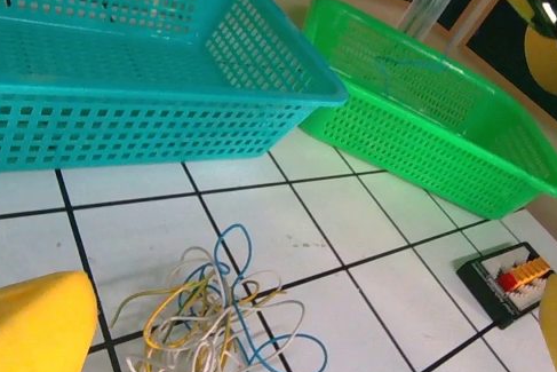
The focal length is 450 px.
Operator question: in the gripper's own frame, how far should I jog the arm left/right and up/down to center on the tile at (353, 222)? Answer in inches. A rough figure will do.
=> You'd move 2 inches right and 8 inches down.
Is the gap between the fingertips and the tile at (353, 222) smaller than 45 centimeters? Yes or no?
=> Yes.
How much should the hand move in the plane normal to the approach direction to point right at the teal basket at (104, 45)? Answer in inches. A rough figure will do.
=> Move 9 inches left and 2 inches down.
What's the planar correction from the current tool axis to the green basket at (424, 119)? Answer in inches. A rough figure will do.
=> Move 5 inches right and 5 inches down.
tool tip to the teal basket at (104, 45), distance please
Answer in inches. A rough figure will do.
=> Distance is 18 inches.
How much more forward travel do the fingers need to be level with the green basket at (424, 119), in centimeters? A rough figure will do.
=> Estimated 35 centimeters.
